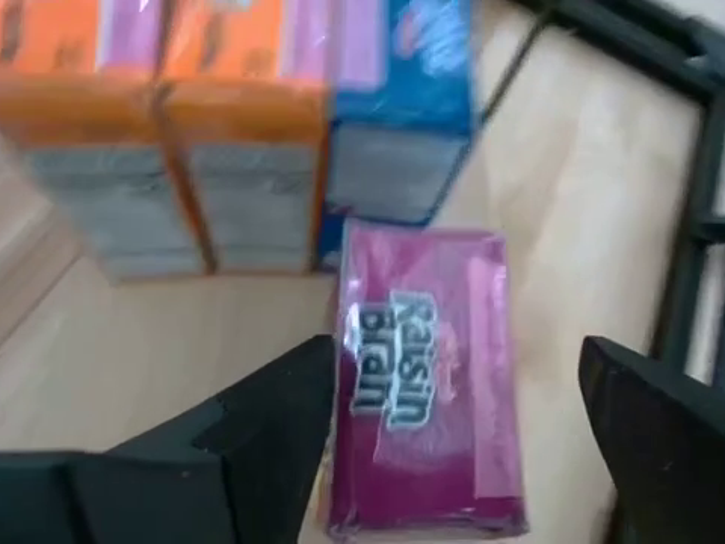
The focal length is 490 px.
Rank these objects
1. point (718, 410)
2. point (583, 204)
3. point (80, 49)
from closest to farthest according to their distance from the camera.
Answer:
point (718, 410) < point (80, 49) < point (583, 204)

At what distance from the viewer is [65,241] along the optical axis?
277 mm

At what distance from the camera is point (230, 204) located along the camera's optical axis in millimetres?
172

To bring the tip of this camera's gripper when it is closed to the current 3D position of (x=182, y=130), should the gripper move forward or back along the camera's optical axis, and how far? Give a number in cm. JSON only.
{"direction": "forward", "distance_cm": 2.8}

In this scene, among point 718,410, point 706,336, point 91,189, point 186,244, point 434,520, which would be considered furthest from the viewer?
point 706,336

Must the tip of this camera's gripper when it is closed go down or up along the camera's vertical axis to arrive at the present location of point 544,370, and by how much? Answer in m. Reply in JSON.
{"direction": "down", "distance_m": 0.040}

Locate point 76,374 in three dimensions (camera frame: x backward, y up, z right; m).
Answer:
(-0.251, -0.050, -0.139)

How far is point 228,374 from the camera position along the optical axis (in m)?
0.231

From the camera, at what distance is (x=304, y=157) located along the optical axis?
0.489 ft

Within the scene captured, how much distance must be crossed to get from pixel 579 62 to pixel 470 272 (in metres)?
0.366

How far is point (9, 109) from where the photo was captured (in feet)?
0.410

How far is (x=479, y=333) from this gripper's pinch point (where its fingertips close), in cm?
0.9

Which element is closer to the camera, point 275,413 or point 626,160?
point 275,413

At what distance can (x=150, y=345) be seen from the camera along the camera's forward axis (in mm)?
239

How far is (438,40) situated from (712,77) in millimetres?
380

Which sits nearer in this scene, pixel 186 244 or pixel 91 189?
pixel 91 189

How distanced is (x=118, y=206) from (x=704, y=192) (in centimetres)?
37.9

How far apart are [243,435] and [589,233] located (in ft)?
1.050

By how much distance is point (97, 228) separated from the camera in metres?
0.178

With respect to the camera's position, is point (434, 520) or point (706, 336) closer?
point (434, 520)

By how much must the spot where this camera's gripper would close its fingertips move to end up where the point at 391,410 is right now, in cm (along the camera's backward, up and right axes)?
(0.3, -1.1, -1.5)

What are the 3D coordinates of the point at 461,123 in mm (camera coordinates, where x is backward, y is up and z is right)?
(-138, 42, 28)

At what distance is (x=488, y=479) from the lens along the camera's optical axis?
0.101 meters

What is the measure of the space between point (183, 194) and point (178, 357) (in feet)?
0.324

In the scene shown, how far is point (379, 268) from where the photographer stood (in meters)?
0.117

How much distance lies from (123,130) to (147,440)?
95 mm

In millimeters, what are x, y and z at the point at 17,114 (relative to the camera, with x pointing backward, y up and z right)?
(-126, 38, -83)
